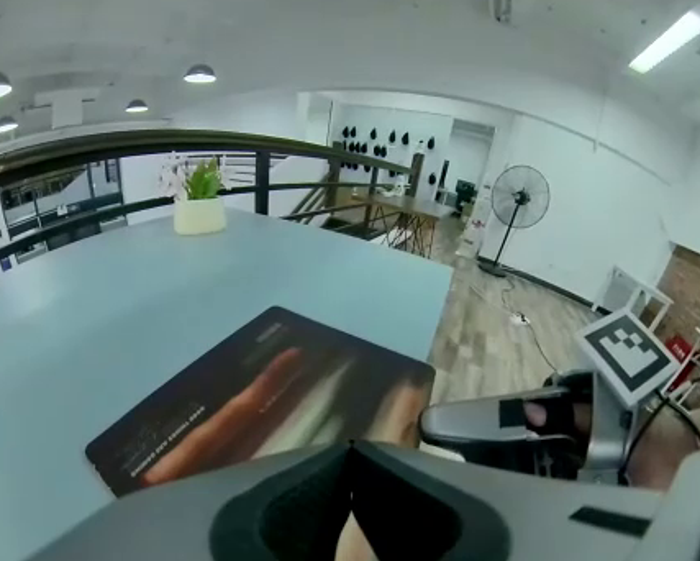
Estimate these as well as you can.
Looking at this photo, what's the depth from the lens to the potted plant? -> 0.48 m
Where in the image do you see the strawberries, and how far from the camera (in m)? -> not in this picture
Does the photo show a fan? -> yes
